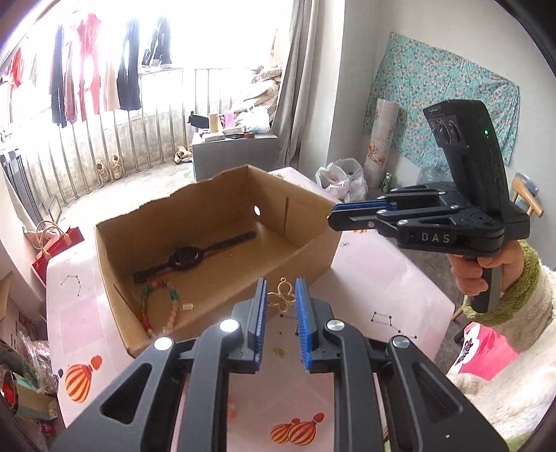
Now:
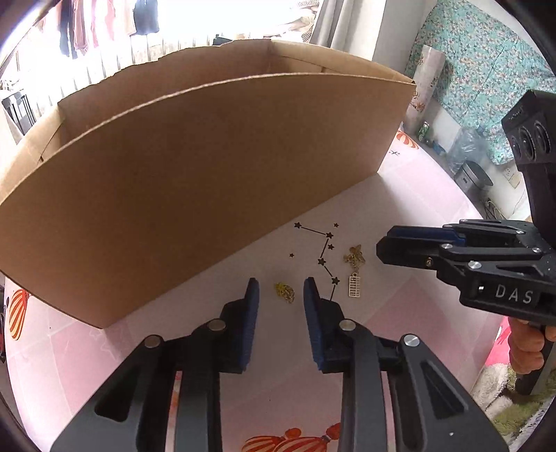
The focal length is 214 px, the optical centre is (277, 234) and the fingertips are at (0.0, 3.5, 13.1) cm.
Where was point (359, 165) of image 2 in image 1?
[317, 265]
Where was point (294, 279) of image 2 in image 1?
[283, 345]
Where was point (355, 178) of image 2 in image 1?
[316, 275]
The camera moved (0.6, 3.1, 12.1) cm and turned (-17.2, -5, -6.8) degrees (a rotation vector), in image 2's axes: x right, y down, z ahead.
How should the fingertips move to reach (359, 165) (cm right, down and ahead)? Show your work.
Match in image 1: (317, 265)
Lens distortion: too large to triangulate
Depth ≈ 16.6 cm
Right of the camera ≈ 7.0 cm
Down from the camera ≈ -5.9 cm
From the fingertips = (right, down, depth) - fingertips = (7.0, -5.9, 16.6) - (0.0, 3.5, 13.1) = (7.0, -9.4, 3.5) cm
Would the fingertips close on that exact spot? no
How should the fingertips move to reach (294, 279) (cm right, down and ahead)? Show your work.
Match in image 1: (283, 345)
Lens distortion: too large to triangulate
Depth ≈ 13.9 cm
Right of the camera = (x - centre x) * depth / focal length = (294 - 277) * 13.9 / 214 = 1.1 cm
Down from the camera = (y - centre y) * depth / focal length = (279 - 234) * 13.9 / 214 = 2.9 cm
From the fingertips = (right, down, depth) - fingertips = (1.1, 2.9, 13.9) - (0.0, 3.5, 13.1) = (1.1, -0.6, 0.8) cm
Would the fingertips close on that exact spot? maybe
